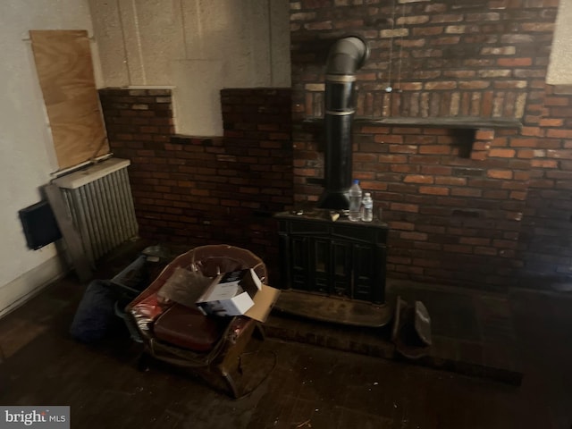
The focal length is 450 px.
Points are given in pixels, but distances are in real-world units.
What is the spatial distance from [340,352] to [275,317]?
0.51 metres

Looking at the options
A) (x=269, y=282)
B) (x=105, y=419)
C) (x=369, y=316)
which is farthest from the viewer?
(x=269, y=282)

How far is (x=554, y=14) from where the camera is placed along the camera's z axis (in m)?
2.68

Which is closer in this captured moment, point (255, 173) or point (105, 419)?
point (105, 419)

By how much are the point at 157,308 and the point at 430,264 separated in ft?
6.70

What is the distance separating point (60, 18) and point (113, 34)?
44 cm

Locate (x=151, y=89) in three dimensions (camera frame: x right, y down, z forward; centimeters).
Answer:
(-119, -111, 399)

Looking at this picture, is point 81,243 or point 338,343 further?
point 81,243

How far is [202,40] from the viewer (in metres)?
3.74

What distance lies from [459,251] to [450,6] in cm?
169

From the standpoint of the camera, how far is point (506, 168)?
3.06 metres

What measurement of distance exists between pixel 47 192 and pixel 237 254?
6.00ft

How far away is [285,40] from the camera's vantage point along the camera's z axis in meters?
3.51

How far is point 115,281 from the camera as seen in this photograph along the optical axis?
321cm

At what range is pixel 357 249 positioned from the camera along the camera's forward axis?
2996 millimetres

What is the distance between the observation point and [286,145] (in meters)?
3.76

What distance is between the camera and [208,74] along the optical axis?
3.82m

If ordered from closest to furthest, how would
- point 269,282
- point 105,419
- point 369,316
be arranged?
point 105,419, point 369,316, point 269,282

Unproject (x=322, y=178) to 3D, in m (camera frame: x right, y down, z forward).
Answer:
(0.28, -0.28, 3.44)

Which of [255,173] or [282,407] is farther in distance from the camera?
[255,173]

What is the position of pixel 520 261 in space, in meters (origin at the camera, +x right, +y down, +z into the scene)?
(1.83, 0.37, 3.51)

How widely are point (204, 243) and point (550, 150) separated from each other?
9.94 ft

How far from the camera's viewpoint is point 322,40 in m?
3.08
